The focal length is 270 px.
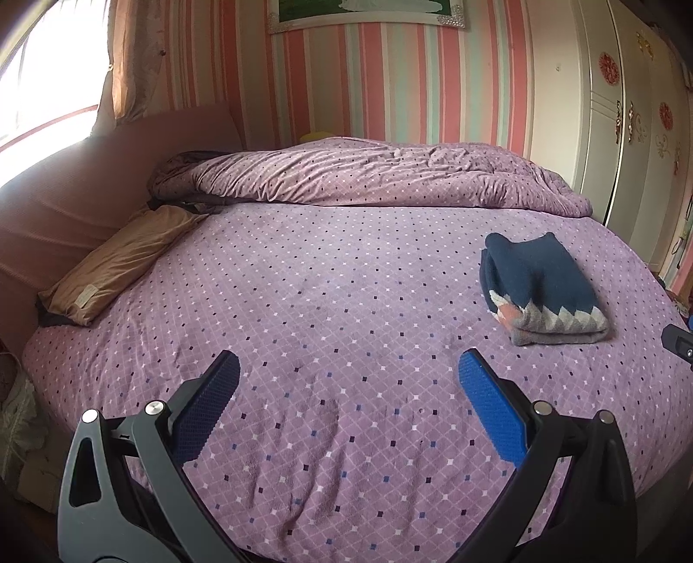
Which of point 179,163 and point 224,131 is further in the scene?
point 224,131

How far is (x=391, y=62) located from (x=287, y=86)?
738 mm

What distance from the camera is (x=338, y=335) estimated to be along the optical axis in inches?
17.98

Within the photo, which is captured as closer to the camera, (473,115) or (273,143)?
(473,115)

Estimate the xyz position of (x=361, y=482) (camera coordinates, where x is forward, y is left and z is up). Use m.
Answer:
(0.258, -0.018, -0.249)

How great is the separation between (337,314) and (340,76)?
67.20 inches

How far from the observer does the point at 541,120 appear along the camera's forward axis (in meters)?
1.220

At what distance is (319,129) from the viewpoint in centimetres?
168.6

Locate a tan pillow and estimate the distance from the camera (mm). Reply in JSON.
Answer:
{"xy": [117, 264], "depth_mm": 606}

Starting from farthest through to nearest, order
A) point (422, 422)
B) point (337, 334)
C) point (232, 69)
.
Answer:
point (232, 69), point (337, 334), point (422, 422)

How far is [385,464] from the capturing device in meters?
0.271

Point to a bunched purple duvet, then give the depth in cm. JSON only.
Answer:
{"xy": [368, 173], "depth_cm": 93.7}

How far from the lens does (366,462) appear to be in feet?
0.905

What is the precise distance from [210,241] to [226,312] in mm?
412

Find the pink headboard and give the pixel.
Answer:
(65, 203)

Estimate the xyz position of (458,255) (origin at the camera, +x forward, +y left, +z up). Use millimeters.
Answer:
(657, -291, 59)

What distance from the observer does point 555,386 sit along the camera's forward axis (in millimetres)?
310

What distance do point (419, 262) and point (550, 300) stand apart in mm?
326

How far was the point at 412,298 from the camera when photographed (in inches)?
20.83

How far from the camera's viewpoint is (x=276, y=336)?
456mm
